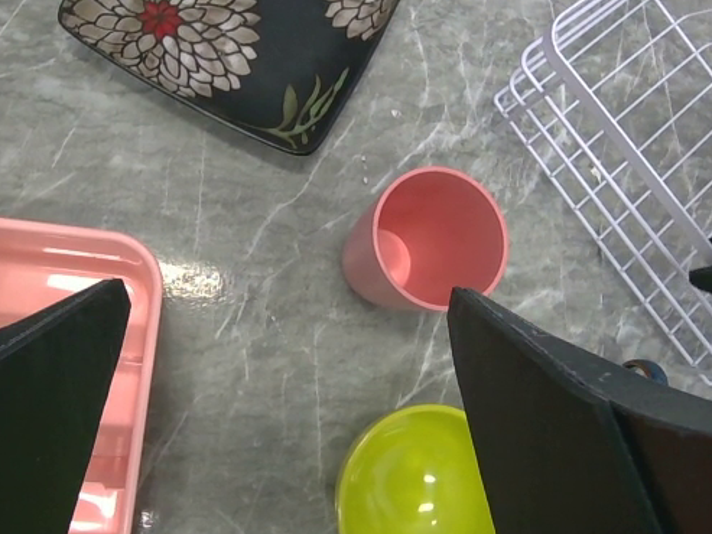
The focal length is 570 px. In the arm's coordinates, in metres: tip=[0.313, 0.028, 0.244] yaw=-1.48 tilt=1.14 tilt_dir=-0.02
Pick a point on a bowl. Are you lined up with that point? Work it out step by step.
Bowl: pixel (412, 501)
Where the gripper would land, going straight down: (219, 339)
Offset right in the image ≈ 0.125 m
Offset up in the image ≈ -0.099 m
Image right, in the arm's axes = (cos(yaw), sin(yaw)) = (cos(-1.48), sin(-1.48)) = (0.091, -0.996)
Image up, in the arm's axes = (-sin(yaw), cos(yaw)) = (0.996, 0.091)
Move = offset right * image right + offset up * image up = 0.125 * (0.091, -0.996) + (-0.099) * (0.996, 0.091) = (-0.087, -0.134) m
New position = tip + move = (0.313, 0.028) + (-0.087, -0.134) = (0.226, -0.106) m
Distance to move = sqrt((-0.087)^2 + (-0.134)^2) = 0.160 m
Lined up (within 0.02 m)? 0.160 >= 0.02, so no
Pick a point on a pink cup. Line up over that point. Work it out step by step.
Pink cup: pixel (431, 237)
Where the gripper would land, going straight down: (219, 339)
Offset right in the image ≈ 0.134 m
Offset up in the image ≈ 0.068 m
Image right, in the arm's axes = (cos(yaw), sin(yaw)) = (cos(-1.48), sin(-1.48)) = (0.091, -0.996)
Image up, in the arm's axes = (-sin(yaw), cos(yaw)) = (0.996, 0.091)
Move = offset right * image right + offset up * image up = 0.134 * (0.091, -0.996) + 0.068 * (0.996, 0.091) = (0.080, -0.127) m
New position = tip + move = (0.313, 0.028) + (0.080, -0.127) = (0.393, -0.099) m
Distance to move = sqrt(0.080^2 + (-0.127)^2) = 0.150 m
Already lined up (within 0.02 m)? 0.150 >= 0.02, so no
